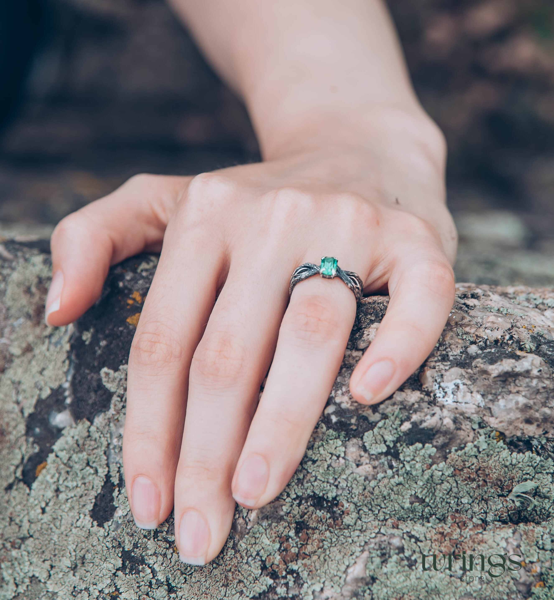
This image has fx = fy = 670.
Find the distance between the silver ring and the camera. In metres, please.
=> about 0.188 meters
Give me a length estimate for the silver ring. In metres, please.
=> about 0.020 meters
